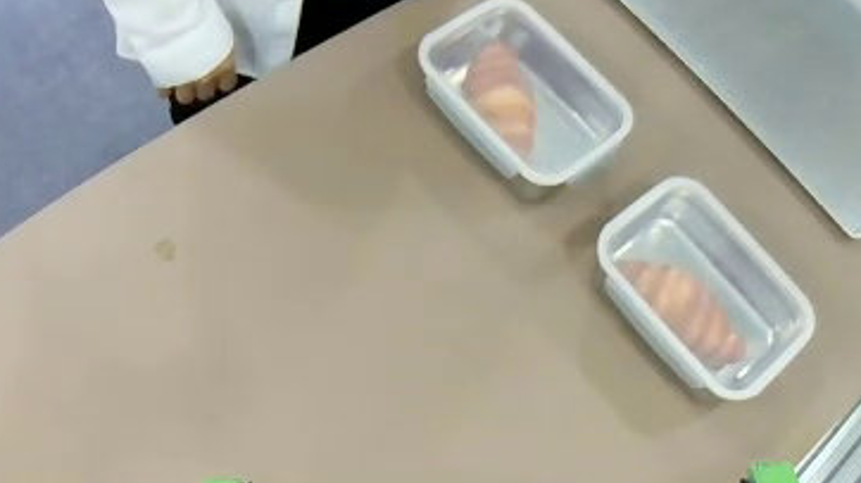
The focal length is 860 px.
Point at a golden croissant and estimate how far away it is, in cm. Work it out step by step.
Location: (681, 300)
Opposite edges: (647, 262), (736, 361)
Size in pixels = sqrt((736 - 647)^2 + (361 - 262)^2) = 133 px
Actual size: about 12.0 cm
Depth = focal length * actual size / size in pixels = 860 * 12.0 / 133 = 77.6 cm
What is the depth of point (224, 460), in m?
0.650
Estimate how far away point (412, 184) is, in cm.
77.8
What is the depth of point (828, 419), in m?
0.760
